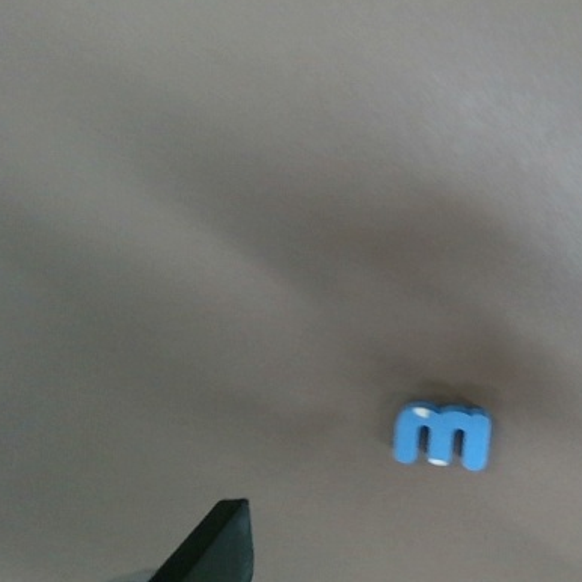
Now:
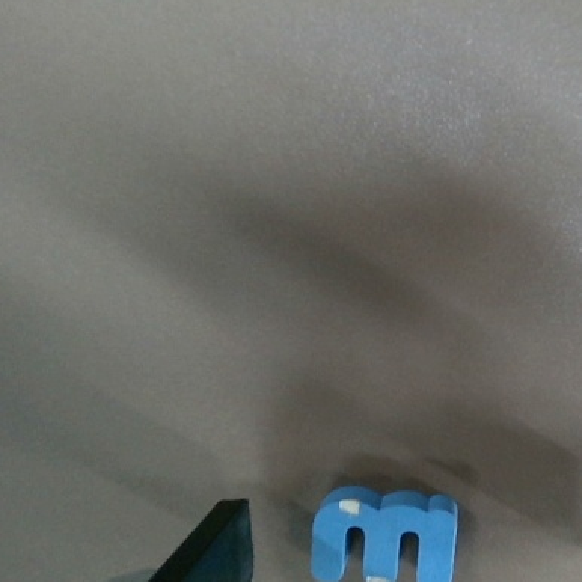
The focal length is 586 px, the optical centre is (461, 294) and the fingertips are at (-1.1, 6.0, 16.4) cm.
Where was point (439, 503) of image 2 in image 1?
[478, 412]
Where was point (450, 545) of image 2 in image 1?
[485, 438]
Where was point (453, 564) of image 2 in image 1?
[487, 451]
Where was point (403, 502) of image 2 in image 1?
[455, 410]
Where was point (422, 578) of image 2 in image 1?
[466, 460]
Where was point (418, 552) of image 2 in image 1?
[463, 443]
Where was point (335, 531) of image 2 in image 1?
[410, 428]
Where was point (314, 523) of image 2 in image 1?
[396, 423]
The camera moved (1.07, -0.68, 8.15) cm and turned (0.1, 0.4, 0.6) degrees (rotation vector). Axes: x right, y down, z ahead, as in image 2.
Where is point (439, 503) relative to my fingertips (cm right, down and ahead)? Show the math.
Same point in image 1: (478, 412)
Lens distortion: small
Without the rotation = (478, 412) rotated by (-0.1, -0.4, -0.6) degrees = (475, 413)
Parallax in y = 413 - 503 = -90 px
Pixels from centre = 413 - 294 = 119 px
Depth = (focal length * move down - pixels from centre * move ahead) / parallax = (586 * (-0.68) - 119 * 8.15) / (-90) = (-398.48 - 969.85) / (-90) = -1368.33 / (-90) = 15.2 cm
Right of the camera = (x - centre x) * depth / focal length = (439 - 461) * 15.2 / 586 = -0.6 cm
Down from the camera = (y - centre y) * depth / focal length = (503 - 294) * 15.2 / 586 = 5.4 cm
Offset = (right, down, depth) - fingertips = (-0.6, 5.4, 15.2) - (-1.1, 6.0, 16.4) = (0.5, -0.6, -1.2) cm
Would the fingertips close on that exact spot? yes
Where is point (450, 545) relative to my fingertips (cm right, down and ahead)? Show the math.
Same point in image 1: (485, 438)
Lens distortion: small
Without the rotation = (485, 438) rotated by (-0.1, -0.4, -0.6) degrees = (482, 439)
Parallax in y = 439 - 545 = -106 px
Pixels from centre = 439 - 294 = 145 px
Depth = (focal length * move down - pixels from centre * move ahead) / parallax = (586 * (-0.68) - 145 * 8.15) / (-106) = (-398.48 - 1181.75) / (-106) = -1580.23 / (-106) = 14.9 cm
Right of the camera = (x - centre x) * depth / focal length = (450 - 461) * 14.9 / 586 = -0.3 cm
Down from the camera = (y - centre y) * depth / focal length = (545 - 294) * 14.9 / 586 = 6.4 cm
Offset = (right, down, depth) - fingertips = (-0.3, 6.4, 14.9) - (-1.1, 6.0, 16.4) = (0.8, 0.4, -1.5) cm
Would the fingertips close on that exact spot? yes
